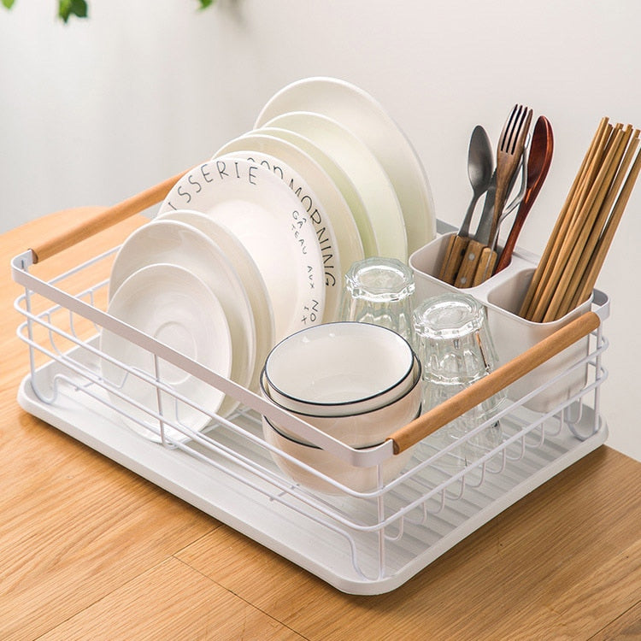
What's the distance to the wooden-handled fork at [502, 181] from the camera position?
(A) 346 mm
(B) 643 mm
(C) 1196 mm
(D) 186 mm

C

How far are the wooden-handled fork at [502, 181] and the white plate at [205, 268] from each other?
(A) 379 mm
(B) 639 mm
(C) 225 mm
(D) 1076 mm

C

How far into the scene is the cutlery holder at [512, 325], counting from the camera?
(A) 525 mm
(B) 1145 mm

B

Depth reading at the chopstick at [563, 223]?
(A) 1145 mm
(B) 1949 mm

A

